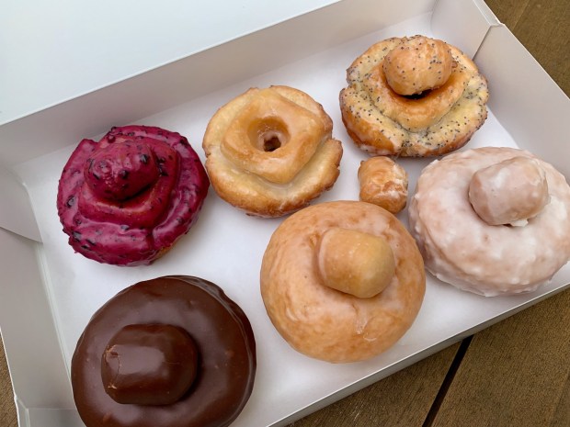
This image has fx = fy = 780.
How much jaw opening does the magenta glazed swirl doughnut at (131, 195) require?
9.1 cm.
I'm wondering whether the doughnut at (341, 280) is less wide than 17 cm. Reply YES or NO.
YES.
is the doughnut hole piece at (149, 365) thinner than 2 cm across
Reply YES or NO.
NO.
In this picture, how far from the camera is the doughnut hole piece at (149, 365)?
38.0 cm.
